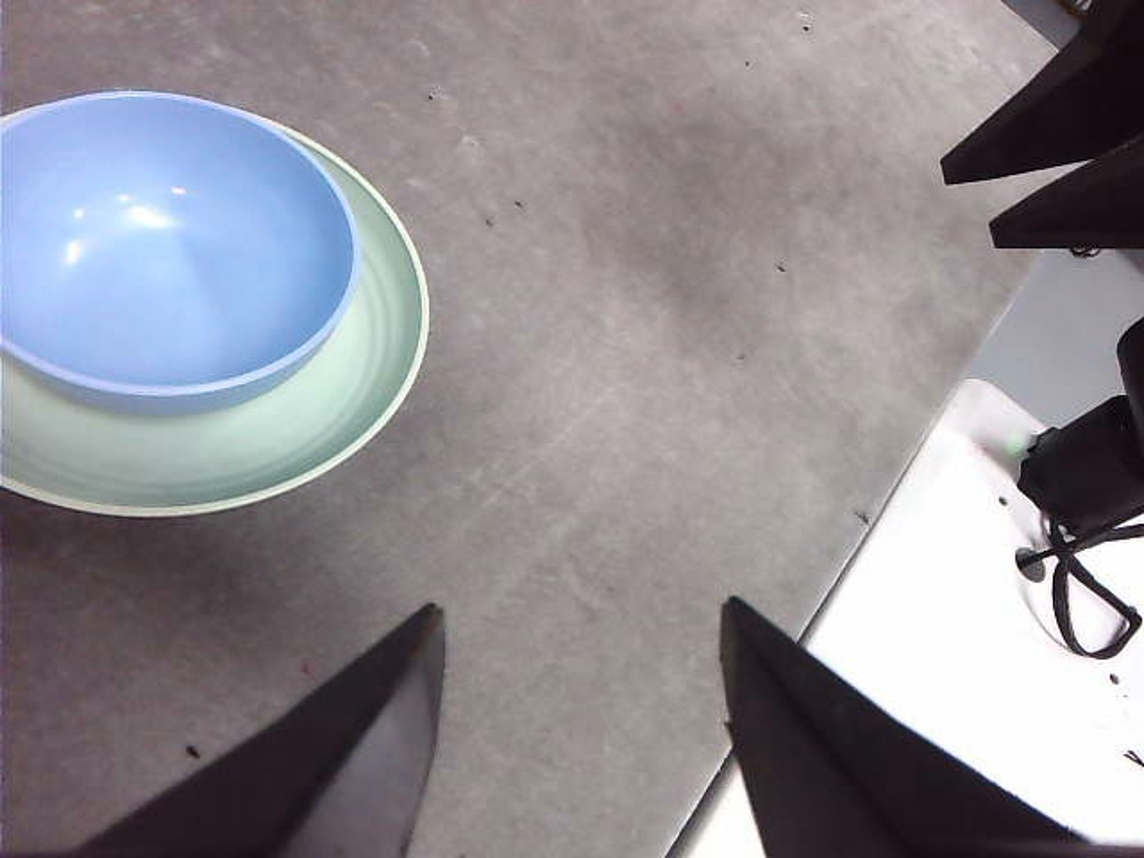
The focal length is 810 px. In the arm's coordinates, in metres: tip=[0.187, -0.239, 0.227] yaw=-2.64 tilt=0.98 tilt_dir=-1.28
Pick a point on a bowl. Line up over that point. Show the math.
Bowl: at (161, 242)
Going straight down, the gripper lands at: (415, 824)
Offset right in the picture: about -0.127 m
Offset up in the picture: about 0.193 m
Picture right, in the arm's axes = (cos(yaw), sin(yaw)) = (cos(-2.64), sin(-2.64)) = (-0.877, -0.481)
Picture up, in the arm's axes = (-sin(yaw), cos(yaw)) = (0.481, -0.877)
Move = offset right * picture right + offset up * picture up = -0.127 * (-0.877, -0.481) + 0.193 * (0.481, -0.877) = (0.204, -0.108) m
New position = tip + move = (0.187, -0.239) + (0.204, -0.108) = (0.391, -0.347) m
Length of the move = sqrt(0.204^2 + (-0.108)^2) = 0.231 m
Lined up before moving (within 0.02 m)? 0.231 >= 0.02, so no
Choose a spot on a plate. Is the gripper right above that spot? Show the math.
Plate: at (340, 403)
Going straight down, the gripper lands at: (415, 824)
Offset right in the picture: about -0.050 m
Offset up in the picture: about 0.135 m
Picture right, in the arm's axes = (cos(yaw), sin(yaw)) = (cos(-2.64), sin(-2.64)) = (-0.877, -0.481)
Picture up, in the arm's axes = (-sin(yaw), cos(yaw)) = (0.481, -0.877)
Move = offset right * picture right + offset up * picture up = -0.050 * (-0.877, -0.481) + 0.135 * (0.481, -0.877) = (0.109, -0.094) m
New position = tip + move = (0.187, -0.239) + (0.109, -0.094) = (0.296, -0.333) m
Length of the move = sqrt(0.109^2 + (-0.094)^2) = 0.144 m
Lined up (within 0.02 m)? 0.144 >= 0.02, so no
